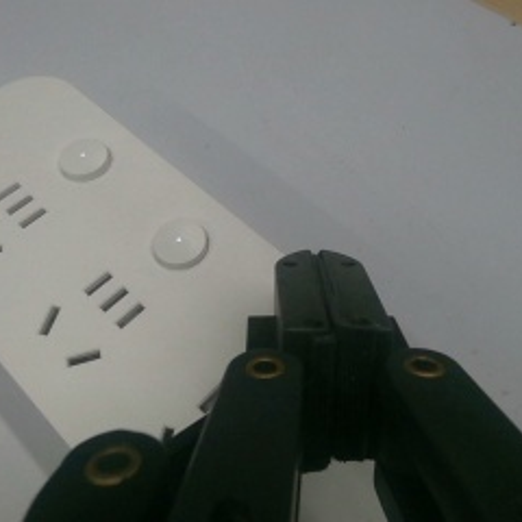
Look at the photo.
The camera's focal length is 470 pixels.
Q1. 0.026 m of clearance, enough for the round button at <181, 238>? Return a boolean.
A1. True

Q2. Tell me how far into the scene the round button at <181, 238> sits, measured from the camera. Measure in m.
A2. 0.121 m.

